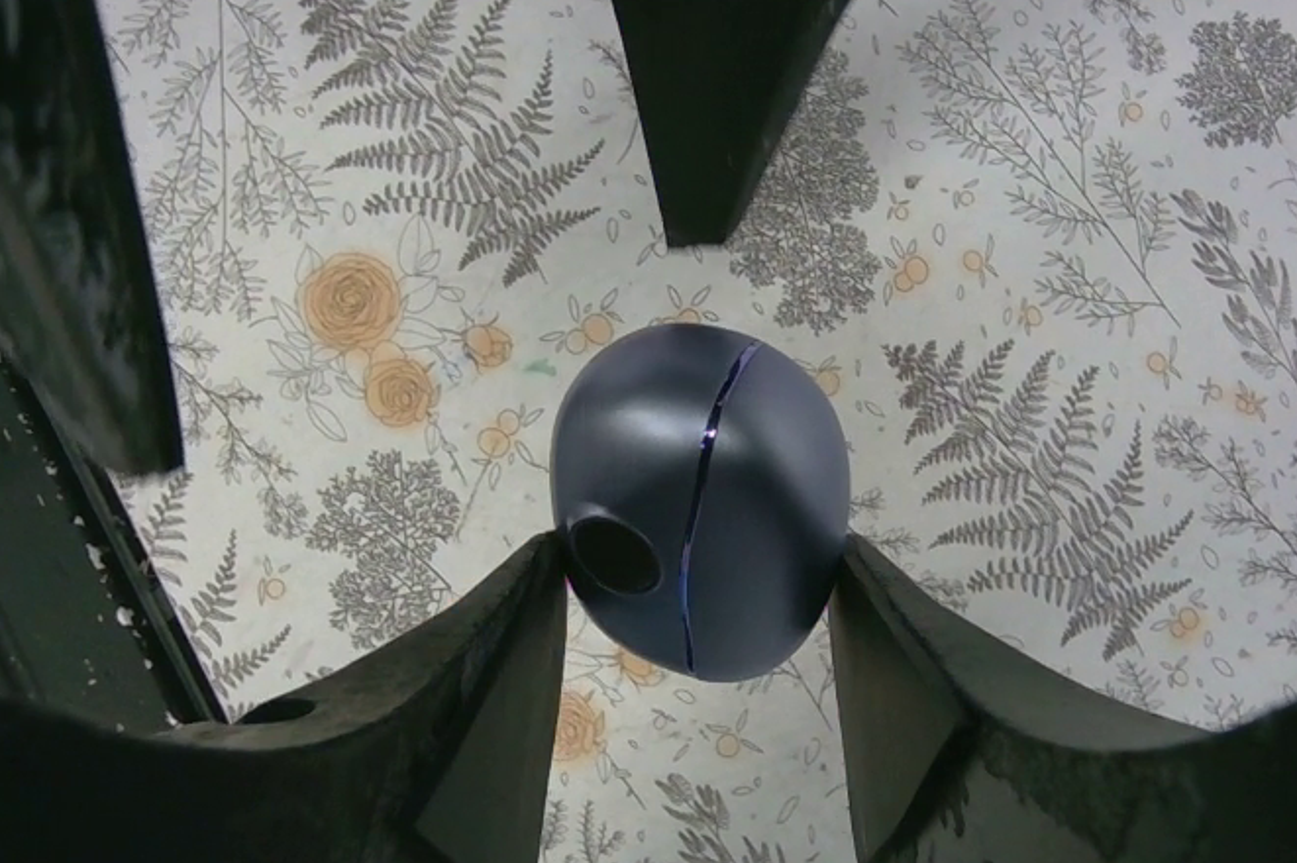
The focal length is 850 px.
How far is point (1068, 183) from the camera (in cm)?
35.4
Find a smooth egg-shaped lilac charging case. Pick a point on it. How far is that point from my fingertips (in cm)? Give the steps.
Where the fingertips would meet: at (698, 555), depth ≈ 14.9 cm
Smooth egg-shaped lilac charging case: at (697, 446), depth ≈ 11.5 cm
Ahead = object depth - fingertip depth = 11.5 - 14.9 = -3.4 cm
Right of the fingertips ≈ 0.0 cm
Down from the fingertips ≈ -1.9 cm
Distance = √(ahead² + right² + down²) = √((-3.4)² + 0.0² + (-1.9)²) = 3.9 cm
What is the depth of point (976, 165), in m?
0.35
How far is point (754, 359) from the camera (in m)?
0.12
